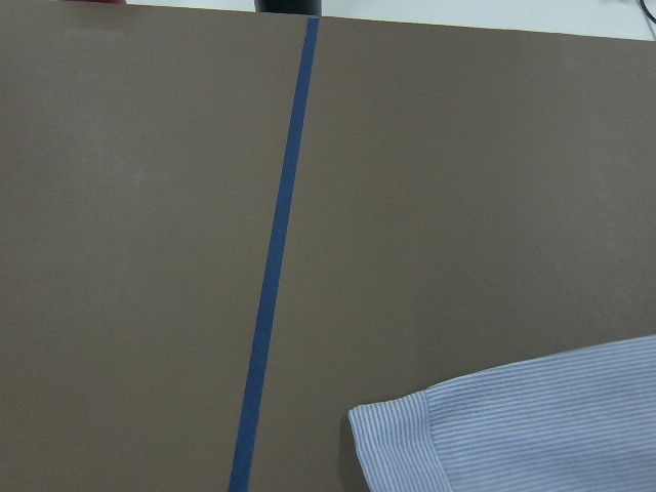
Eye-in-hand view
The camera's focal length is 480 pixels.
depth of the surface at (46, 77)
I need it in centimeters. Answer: It's roughly 37.5 centimeters from the lens.
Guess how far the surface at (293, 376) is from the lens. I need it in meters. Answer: 0.273 meters or so.
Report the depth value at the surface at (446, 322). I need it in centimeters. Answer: About 28.8 centimeters.
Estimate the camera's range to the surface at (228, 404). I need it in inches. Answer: I'd estimate 10.5 inches.
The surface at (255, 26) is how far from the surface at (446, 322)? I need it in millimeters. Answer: Around 290 millimeters.
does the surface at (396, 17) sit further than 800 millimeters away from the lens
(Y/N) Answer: N
